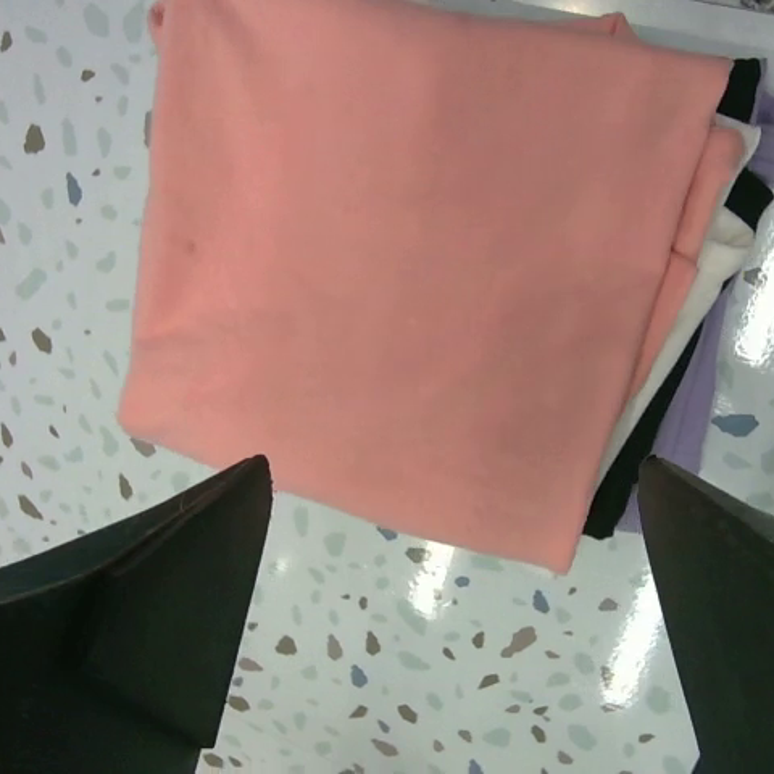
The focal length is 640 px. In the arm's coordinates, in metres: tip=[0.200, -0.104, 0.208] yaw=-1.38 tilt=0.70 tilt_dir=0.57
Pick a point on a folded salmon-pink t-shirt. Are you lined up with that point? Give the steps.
Folded salmon-pink t-shirt: pixel (413, 274)
Where the gripper would land, going straight down: (548, 369)
Offset right in the image ≈ -0.059 m
Offset up in the image ≈ 0.039 m
Image right, in the arm's axes = (cos(yaw), sin(yaw)) = (cos(-1.38), sin(-1.38)) = (0.190, -0.982)
Image up, in the arm's axes = (-sin(yaw), cos(yaw)) = (0.982, 0.190)
Move = offset right × image right + offset up × image up = -0.059 × (0.190, -0.982) + 0.039 × (0.982, 0.190) = (0.027, 0.065) m
Target = tip + move = (0.200, -0.104) + (0.027, 0.065) = (0.227, -0.039) m
Distance to move = √(0.027² + 0.065²) = 0.070 m
Lined up (within 0.02 m)? 0.070 ≥ 0.02, so no
